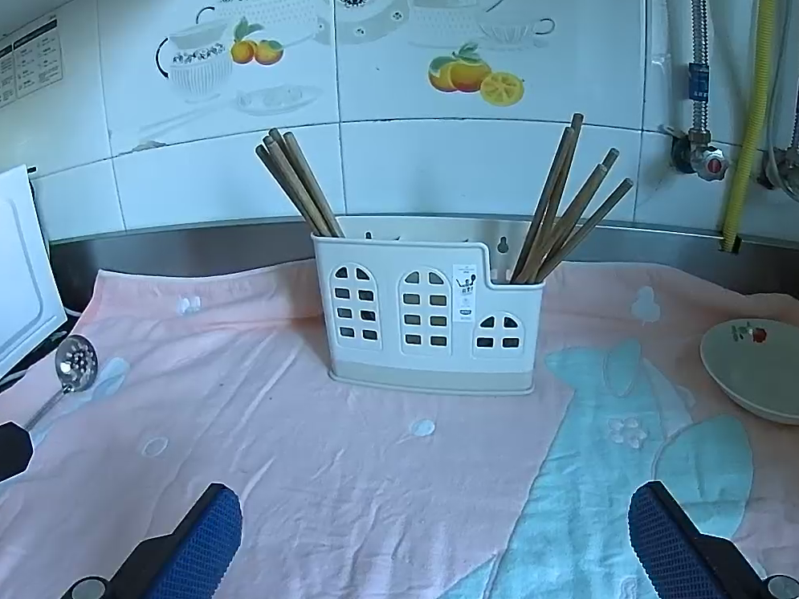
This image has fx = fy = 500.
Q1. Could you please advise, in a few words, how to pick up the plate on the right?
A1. Grip its rim gently, keeping it level.

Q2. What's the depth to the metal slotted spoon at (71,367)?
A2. roughly 0.445 meters

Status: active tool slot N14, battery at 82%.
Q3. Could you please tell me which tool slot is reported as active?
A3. The active tool slot is N14.

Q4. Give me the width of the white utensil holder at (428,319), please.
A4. roughly 0.186 meters

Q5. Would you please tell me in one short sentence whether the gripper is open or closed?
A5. The gripper is open, with its two fingers wide apart.

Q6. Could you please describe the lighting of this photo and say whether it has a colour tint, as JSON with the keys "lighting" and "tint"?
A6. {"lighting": "soft and fairly even", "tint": "cool bluish"}

